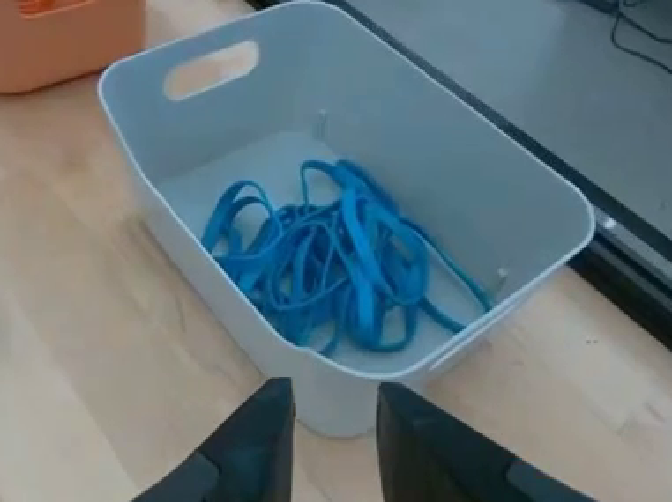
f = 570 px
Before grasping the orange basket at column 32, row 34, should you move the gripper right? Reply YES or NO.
NO
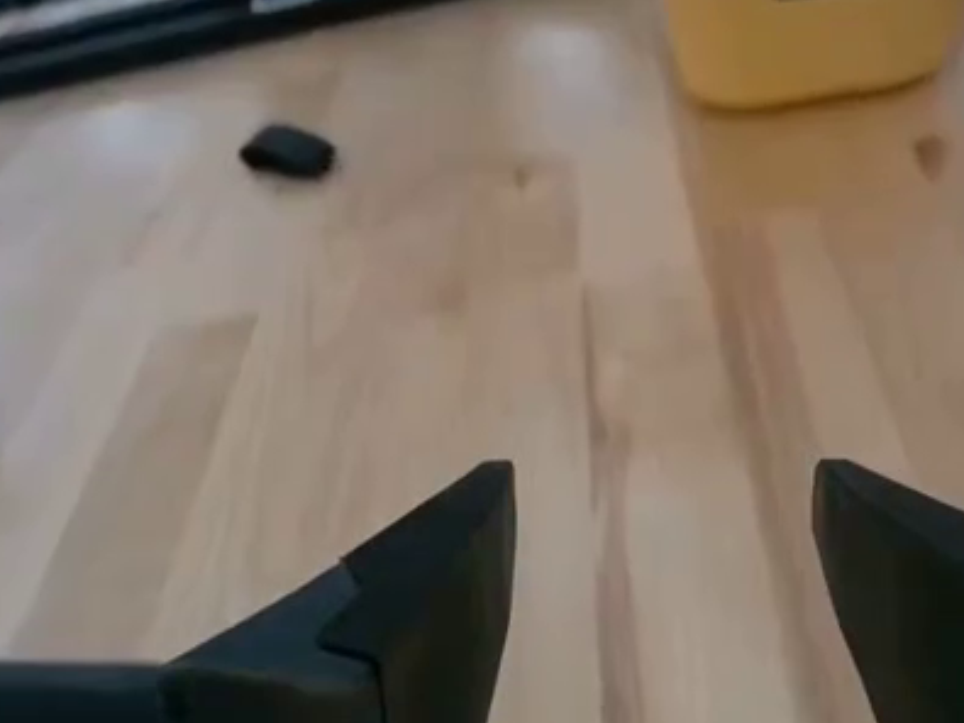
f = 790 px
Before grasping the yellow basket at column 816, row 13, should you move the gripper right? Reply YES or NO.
YES
